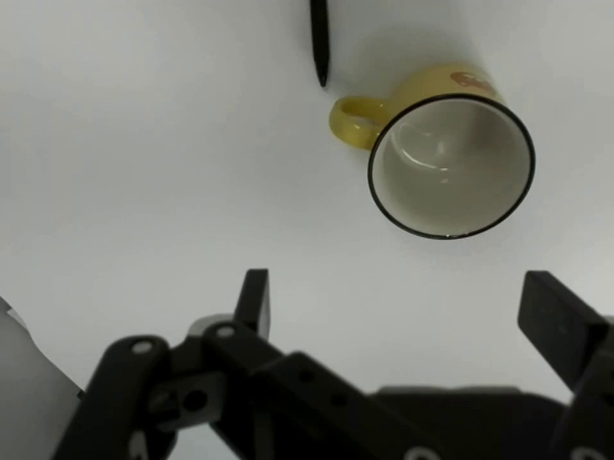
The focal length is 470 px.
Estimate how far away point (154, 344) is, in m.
0.109
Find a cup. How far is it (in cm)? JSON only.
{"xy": [442, 135], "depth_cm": 35.2}
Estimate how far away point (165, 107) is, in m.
0.389
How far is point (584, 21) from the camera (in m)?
0.302
